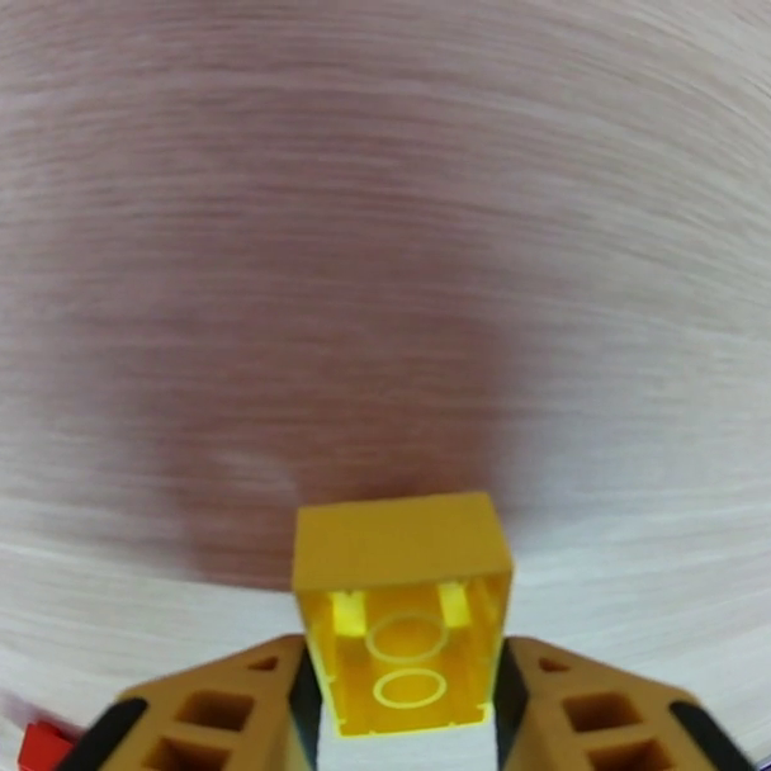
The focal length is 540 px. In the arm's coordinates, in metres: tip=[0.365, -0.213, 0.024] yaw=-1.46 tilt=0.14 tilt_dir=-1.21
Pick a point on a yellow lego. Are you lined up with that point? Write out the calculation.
Yellow lego: pixel (401, 582)
Where the gripper would land: (415, 657)
Error right in the image ~ -0.004 m
Error up in the image ~ 0.029 m
Image right, in the arm's axes = (cos(yaw), sin(yaw)) = (cos(-1.46), sin(-1.46)) = (0.111, -0.994)
Image up, in the arm's axes = (-sin(yaw), cos(yaw)) = (0.994, 0.111)
Move = error right * image right + error up * image up = -0.004 * (0.111, -0.994) + 0.029 * (0.994, 0.111) = (0.028, 0.007) m
Goal = tip + move = (0.365, -0.213) + (0.028, 0.007) = (0.393, -0.206) m
Length of the move = sqrt(0.028**2 + 0.007**2) = 0.029 m
Lined up (within 0.02 m)? 0.029 >= 0.02, so no
